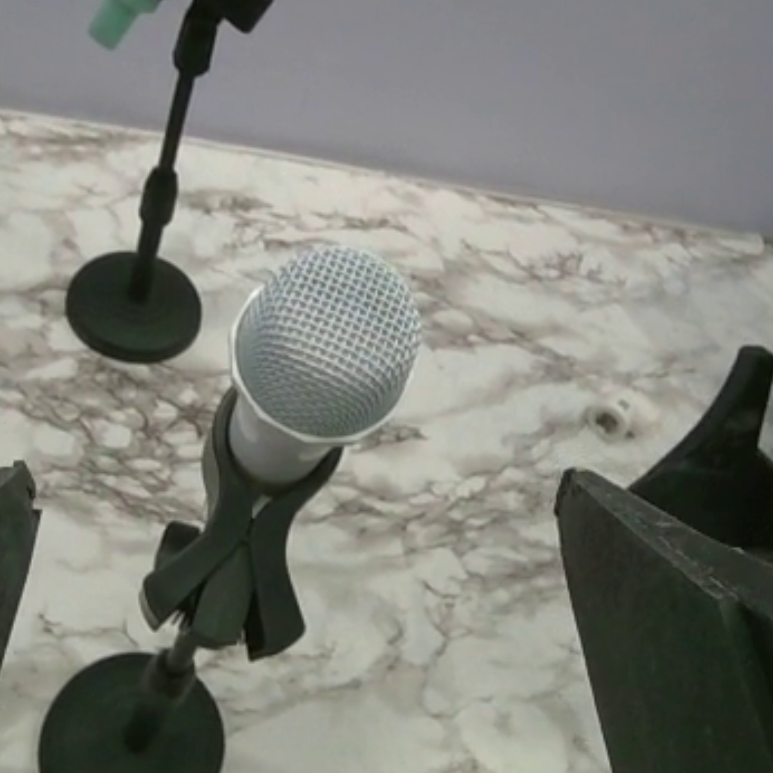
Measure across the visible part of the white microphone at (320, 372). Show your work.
Physical span ≈ 4.6 cm
Edge pixels: (263, 285), (362, 436)
Span in the image = √((362 − 263)² + (436 − 285)²) = 181 px
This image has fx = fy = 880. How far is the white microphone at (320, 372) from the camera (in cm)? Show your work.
Distance from the camera = focal length × physical span ÷ span in the image = 880 × 4.6 ÷ 181 = 22.4 cm
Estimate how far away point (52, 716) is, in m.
0.514
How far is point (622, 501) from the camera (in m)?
0.123
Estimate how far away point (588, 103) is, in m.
0.908
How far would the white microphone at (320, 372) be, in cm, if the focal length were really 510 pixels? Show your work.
Distance from the camera = focal length × physical span ÷ span in the image = 510 × 4.6 ÷ 181 = 13.0 cm
